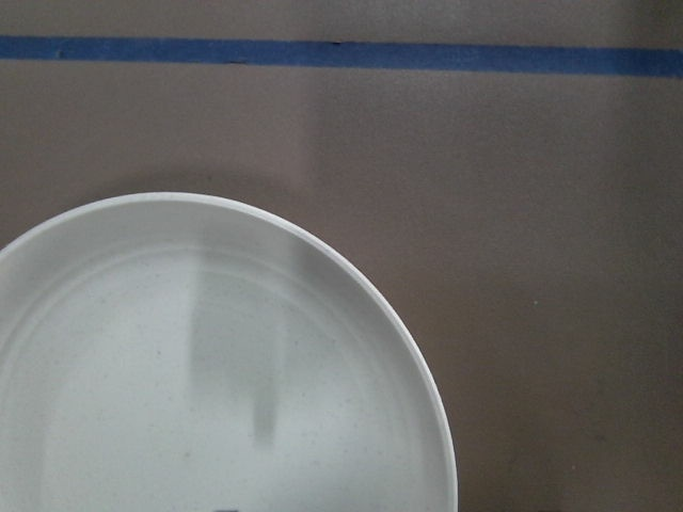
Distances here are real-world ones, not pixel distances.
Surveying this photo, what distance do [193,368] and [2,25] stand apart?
0.17 m

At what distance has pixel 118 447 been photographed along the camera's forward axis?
0.644 ft

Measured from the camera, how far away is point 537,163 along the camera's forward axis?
18.5cm

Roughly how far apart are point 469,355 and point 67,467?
165 mm

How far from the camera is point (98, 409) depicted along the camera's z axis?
0.20m

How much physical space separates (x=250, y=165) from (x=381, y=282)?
0.229ft

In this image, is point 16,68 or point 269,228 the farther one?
point 16,68

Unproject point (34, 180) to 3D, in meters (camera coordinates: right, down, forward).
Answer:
(-0.130, -0.031, 0.207)

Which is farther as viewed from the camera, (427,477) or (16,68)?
(16,68)

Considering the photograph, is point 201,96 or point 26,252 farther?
point 201,96

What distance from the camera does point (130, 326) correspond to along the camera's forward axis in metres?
0.20

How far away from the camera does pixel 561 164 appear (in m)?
0.18

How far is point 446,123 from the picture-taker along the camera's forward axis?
0.19m

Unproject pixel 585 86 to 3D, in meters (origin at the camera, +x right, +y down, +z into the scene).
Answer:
(0.090, -0.062, 0.183)

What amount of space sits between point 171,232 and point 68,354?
0.222ft

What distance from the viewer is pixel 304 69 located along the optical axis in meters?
0.19

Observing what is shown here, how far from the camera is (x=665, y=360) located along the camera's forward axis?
0.18m

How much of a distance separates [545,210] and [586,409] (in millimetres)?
75

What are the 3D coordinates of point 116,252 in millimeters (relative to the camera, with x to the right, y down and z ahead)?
(-85, -1, 185)

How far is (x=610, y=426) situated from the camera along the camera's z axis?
0.18 metres

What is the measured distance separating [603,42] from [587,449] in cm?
15.1
